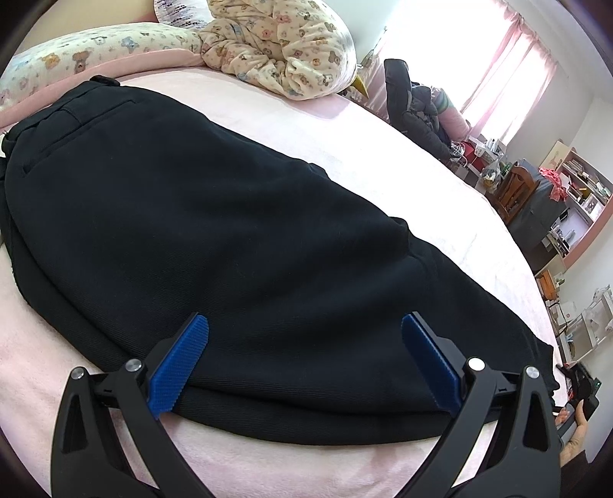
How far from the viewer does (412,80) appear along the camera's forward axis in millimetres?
1193

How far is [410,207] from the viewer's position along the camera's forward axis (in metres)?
0.381

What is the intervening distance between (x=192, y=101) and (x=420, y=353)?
418 mm

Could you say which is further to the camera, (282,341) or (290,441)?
(282,341)

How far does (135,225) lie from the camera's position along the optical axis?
115mm

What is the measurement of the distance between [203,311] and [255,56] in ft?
2.075

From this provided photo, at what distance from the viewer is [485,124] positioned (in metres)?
1.666

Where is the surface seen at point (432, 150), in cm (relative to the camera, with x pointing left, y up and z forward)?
(-88.0, 70.0, 136.4)

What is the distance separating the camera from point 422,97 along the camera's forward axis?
3.834 feet

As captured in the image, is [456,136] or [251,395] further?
[456,136]

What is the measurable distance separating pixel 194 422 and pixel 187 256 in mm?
89

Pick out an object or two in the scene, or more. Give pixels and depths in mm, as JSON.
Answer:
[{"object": "teddy-print quilt", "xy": [276, 50], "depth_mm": 441}, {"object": "pink bed", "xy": [402, 161], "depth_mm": 590}]

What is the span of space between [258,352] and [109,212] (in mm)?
123

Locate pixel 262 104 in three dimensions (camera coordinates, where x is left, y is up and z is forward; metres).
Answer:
(0.087, 0.291, 0.398)

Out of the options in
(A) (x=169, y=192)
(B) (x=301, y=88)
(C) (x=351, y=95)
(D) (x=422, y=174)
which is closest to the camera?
(A) (x=169, y=192)

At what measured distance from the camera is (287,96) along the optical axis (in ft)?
1.582

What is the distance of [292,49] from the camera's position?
0.422 meters

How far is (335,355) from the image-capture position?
0.126 m
